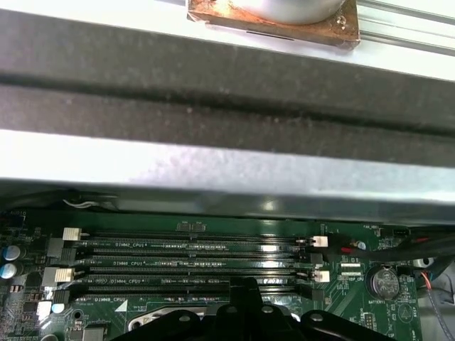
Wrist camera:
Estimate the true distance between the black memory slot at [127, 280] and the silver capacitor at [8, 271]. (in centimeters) They're about 5.9 cm apart.
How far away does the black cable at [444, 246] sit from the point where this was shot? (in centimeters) Looks like 12.4 cm.
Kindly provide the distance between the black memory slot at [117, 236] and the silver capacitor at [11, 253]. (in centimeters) Just about 5.3 cm.
